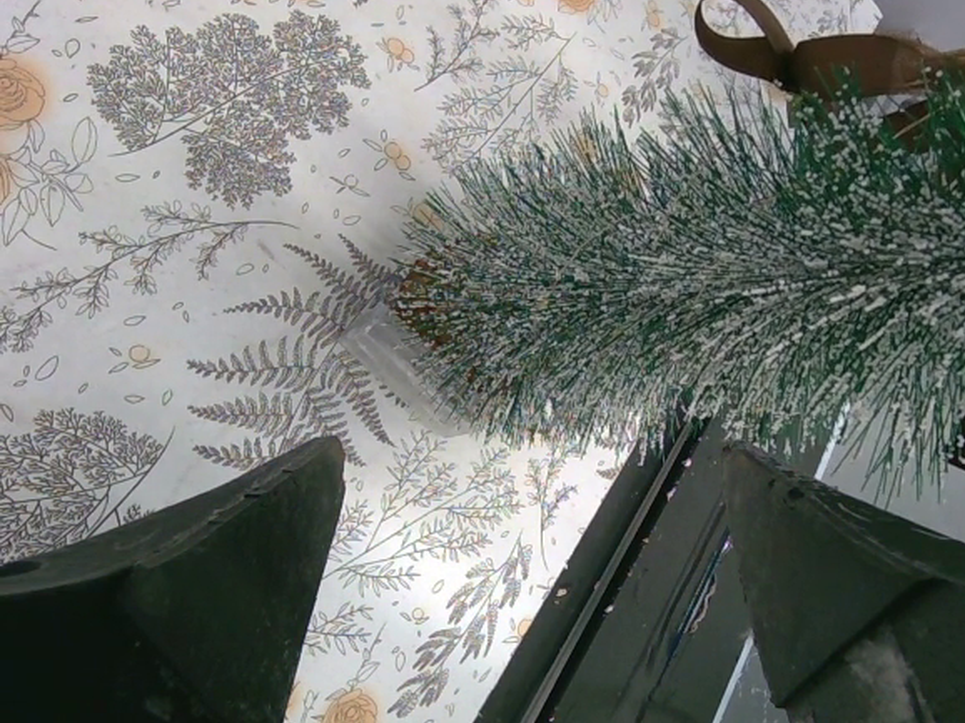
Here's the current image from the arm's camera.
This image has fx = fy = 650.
Distance from the jaw tips to the tree located at (762, 274) along the approach axis in centimeters? No need to be exact. ~5 cm.
how much do we shift the wrist sideways to center the fingers on the tree located at (762, 274)
In centimeters, please. No need to be exact. Right by 6 cm.
